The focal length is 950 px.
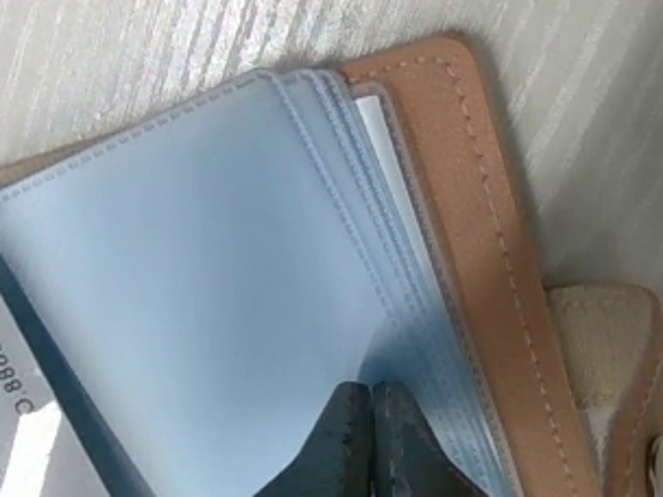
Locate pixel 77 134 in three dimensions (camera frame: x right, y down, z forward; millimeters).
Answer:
(-40, -18, 153)

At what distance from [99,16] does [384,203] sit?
5.2 centimetres

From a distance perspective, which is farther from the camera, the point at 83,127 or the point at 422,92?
the point at 83,127

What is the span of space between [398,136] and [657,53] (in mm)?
37

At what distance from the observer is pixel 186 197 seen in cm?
14.2

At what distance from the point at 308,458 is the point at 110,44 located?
0.074 meters

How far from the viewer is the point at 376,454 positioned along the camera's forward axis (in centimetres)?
11.2

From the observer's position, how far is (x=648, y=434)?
0.139 m

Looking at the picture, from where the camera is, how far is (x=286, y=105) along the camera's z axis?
136 millimetres

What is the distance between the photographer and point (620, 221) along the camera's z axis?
0.135 meters

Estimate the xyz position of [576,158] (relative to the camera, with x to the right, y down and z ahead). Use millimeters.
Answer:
(35, -13, 134)

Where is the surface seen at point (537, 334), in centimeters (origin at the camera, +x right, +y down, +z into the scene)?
(3.1, 1.3, 13.9)

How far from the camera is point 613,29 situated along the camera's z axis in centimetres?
12.7

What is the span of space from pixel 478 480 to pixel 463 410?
0.012 metres

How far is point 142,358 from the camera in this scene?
0.151 m

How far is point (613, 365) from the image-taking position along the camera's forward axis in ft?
0.456

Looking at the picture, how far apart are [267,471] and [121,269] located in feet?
0.133

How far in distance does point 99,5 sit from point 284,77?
32mm

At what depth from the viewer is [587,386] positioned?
0.459ft
